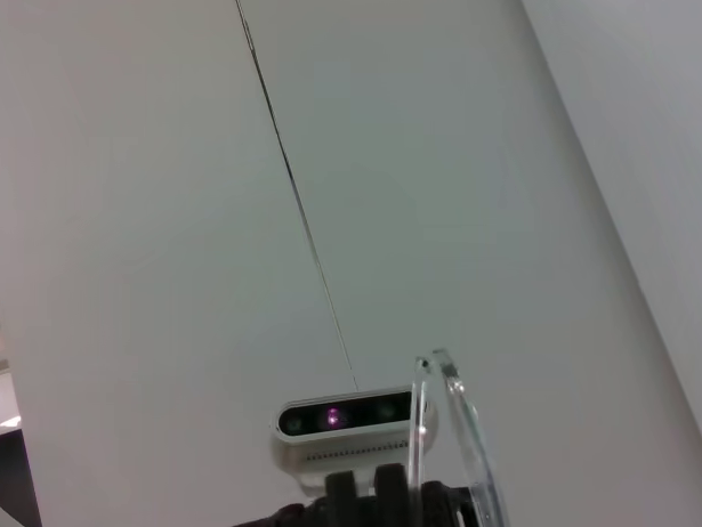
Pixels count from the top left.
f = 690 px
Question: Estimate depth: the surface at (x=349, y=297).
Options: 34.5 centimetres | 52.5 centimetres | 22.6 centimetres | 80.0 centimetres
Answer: 80.0 centimetres

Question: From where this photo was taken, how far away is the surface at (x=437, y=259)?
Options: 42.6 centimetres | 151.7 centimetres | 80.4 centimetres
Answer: 80.4 centimetres

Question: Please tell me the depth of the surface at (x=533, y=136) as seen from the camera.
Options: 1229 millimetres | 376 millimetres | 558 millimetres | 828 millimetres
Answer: 828 millimetres

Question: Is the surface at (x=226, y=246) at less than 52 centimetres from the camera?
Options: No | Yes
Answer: No

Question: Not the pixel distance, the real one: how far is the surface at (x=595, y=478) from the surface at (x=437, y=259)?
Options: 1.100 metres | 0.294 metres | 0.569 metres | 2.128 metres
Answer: 0.294 metres

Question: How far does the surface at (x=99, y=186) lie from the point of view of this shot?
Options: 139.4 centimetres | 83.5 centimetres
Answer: 83.5 centimetres

